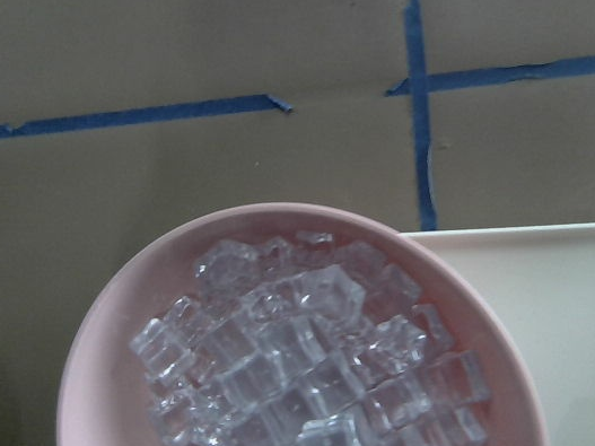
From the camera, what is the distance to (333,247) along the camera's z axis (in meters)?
0.26

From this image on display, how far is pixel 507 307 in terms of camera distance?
0.29m

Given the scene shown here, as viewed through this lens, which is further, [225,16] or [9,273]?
[9,273]

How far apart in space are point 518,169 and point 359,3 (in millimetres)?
133

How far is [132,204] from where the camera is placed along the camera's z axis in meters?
0.33

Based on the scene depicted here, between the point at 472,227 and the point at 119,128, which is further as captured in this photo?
the point at 119,128

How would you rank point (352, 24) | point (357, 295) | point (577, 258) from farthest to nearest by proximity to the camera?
point (352, 24) → point (577, 258) → point (357, 295)

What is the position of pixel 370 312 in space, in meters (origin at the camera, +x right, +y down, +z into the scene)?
(0.035, 0.042, 0.250)

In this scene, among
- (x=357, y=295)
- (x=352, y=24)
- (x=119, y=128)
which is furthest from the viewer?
(x=119, y=128)

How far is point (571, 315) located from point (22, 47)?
0.38 metres

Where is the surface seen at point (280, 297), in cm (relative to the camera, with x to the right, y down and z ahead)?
(-0.8, 3.6, 25.5)

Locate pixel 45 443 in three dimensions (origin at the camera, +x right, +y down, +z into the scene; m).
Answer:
(-0.165, 0.144, 0.348)

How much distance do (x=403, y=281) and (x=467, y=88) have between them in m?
0.12

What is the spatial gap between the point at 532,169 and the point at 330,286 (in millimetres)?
135

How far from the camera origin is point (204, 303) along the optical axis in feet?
0.88

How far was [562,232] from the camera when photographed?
283 mm

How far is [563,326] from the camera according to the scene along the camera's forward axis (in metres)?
0.28

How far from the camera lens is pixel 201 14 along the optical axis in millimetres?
323

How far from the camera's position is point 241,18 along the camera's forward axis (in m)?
0.32

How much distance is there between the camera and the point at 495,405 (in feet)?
0.79

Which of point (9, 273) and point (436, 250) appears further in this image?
point (9, 273)

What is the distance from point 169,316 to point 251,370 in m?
0.05

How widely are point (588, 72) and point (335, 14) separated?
0.477 feet
